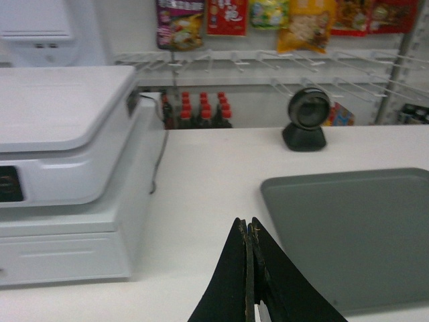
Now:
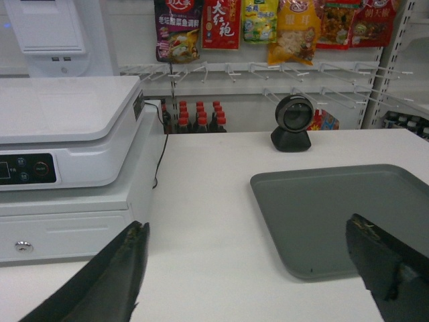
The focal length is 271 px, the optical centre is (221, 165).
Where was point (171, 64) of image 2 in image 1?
[172, 51]
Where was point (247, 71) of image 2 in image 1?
[255, 60]
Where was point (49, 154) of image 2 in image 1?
[16, 167]
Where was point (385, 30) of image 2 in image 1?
[407, 14]
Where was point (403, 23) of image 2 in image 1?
[427, 6]
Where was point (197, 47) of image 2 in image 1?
[201, 34]
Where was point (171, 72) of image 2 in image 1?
[173, 61]
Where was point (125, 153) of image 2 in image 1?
[115, 160]
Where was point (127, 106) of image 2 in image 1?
[118, 104]
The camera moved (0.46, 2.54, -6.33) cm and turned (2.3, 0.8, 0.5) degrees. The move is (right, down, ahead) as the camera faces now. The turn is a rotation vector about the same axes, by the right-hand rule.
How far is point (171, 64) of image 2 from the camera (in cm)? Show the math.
Same point in image 1: (172, 51)
Lens distortion: small
With the camera's turn undone = (172, 51) rotated by (-2.3, -0.8, -0.5) degrees = (168, 64)
Disparity in x = 168 - 171 = -3 px, too small to triangulate
Depth ≈ 106.3 cm
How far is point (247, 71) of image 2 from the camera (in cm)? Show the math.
Same point in image 1: (255, 60)
Lens distortion: small
With the camera's turn undone = (255, 60) rotated by (-2.3, -0.8, -0.5) degrees = (250, 72)
Disparity in x = 250 - 247 = 3 px, too small to triangulate
Depth ≈ 111.5 cm
